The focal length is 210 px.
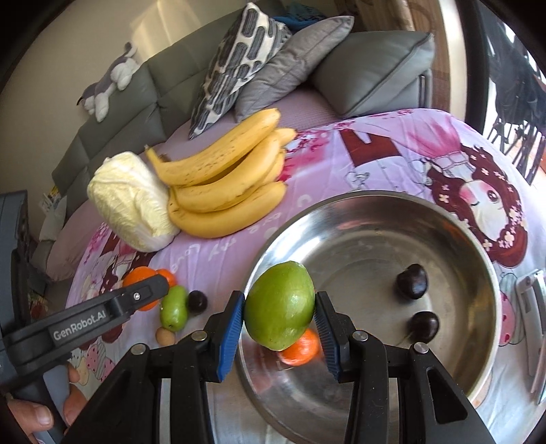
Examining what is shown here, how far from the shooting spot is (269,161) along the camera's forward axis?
25.1cm

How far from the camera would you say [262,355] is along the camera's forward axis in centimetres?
16.6

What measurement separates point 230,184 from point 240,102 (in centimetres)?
37.0

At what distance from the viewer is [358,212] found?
20.2 centimetres

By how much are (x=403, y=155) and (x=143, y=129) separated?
120.1 centimetres

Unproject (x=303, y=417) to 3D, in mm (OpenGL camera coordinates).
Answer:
(22, -141, -124)

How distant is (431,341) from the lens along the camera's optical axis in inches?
5.04

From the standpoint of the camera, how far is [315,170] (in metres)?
0.290

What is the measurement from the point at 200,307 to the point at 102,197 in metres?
0.186

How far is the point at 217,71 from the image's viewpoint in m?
0.372

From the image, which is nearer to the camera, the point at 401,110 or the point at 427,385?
the point at 427,385

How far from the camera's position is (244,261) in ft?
0.798

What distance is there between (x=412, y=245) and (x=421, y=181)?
3.87 inches

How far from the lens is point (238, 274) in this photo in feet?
0.776

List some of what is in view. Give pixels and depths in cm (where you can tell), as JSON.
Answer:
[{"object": "green mango-like fruit", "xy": [280, 304], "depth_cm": 10.3}, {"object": "steel bowl", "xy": [478, 260]}, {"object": "dark cherry", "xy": [197, 301], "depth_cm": 21.7}, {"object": "longan", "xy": [164, 336], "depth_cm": 20.5}, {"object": "small tangerine", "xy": [302, 352], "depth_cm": 14.2}]

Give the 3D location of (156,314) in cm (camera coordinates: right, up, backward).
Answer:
(-16.7, -10.2, -24.6)

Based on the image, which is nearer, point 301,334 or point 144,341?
point 301,334

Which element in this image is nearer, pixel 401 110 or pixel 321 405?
pixel 321 405
